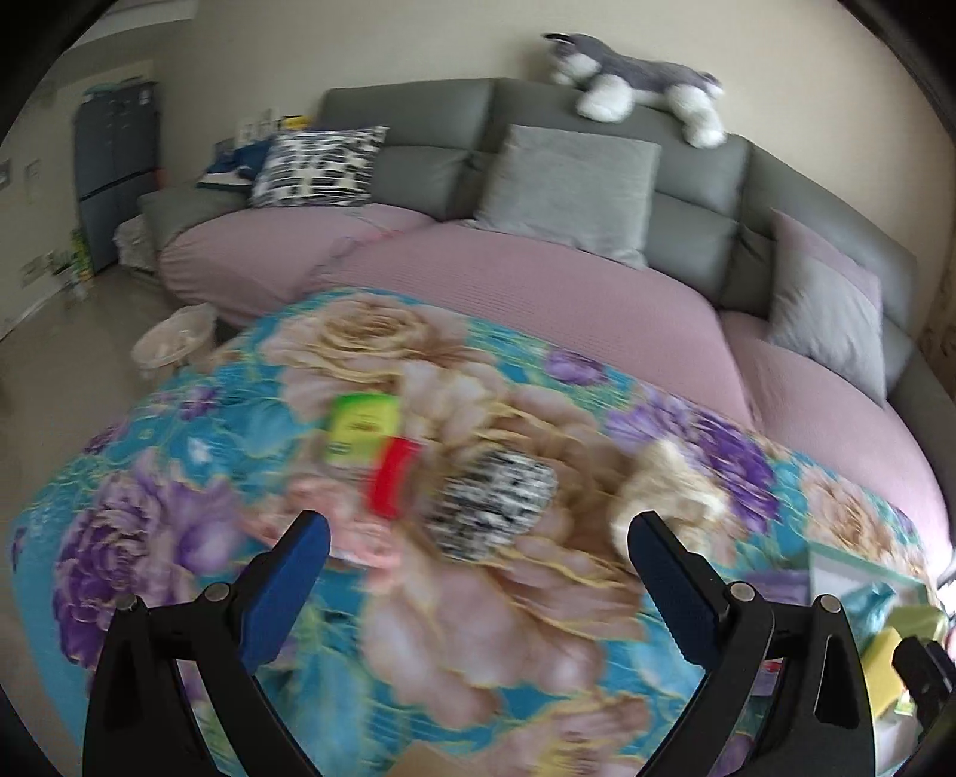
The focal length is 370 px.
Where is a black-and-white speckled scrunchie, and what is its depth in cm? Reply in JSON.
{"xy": [493, 505], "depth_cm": 20.8}
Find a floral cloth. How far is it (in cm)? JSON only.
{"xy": [180, 479], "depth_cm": 21.4}
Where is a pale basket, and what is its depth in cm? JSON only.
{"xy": [174, 341], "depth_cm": 67.4}
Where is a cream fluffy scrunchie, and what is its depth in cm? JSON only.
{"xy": [670, 496], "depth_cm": 21.8}
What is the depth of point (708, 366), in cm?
45.1
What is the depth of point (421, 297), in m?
0.477
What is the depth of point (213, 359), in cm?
31.7
